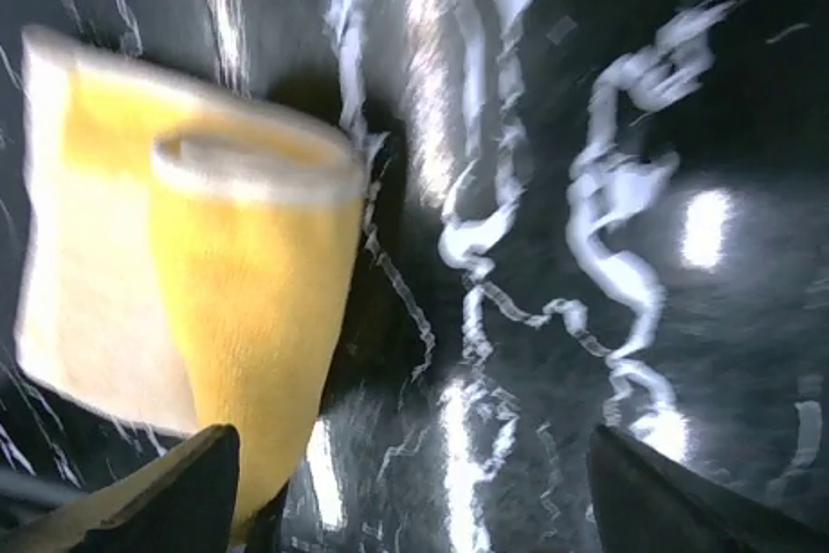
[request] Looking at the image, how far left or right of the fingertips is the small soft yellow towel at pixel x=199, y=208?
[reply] 5.6 centimeters to the left
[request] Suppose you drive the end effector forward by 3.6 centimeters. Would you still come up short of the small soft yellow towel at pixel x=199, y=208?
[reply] Yes
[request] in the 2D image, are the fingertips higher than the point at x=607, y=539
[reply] Yes
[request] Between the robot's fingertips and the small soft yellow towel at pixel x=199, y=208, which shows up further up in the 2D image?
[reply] The small soft yellow towel at pixel x=199, y=208
